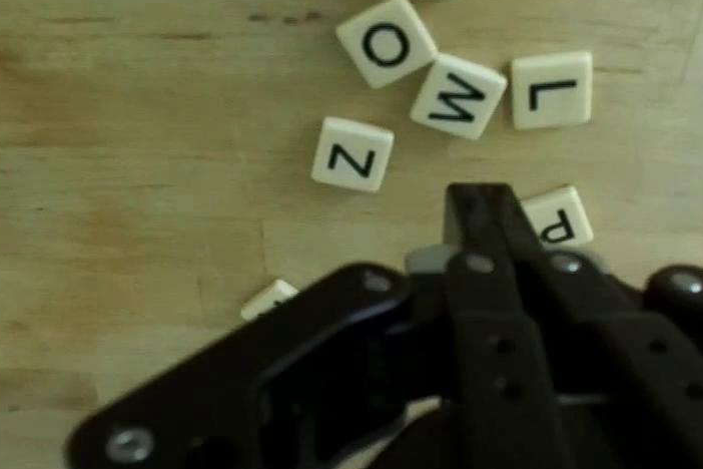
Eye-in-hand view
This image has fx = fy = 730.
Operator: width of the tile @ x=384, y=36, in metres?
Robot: 0.019 metres
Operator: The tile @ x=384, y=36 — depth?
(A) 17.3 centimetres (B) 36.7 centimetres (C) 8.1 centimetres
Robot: A
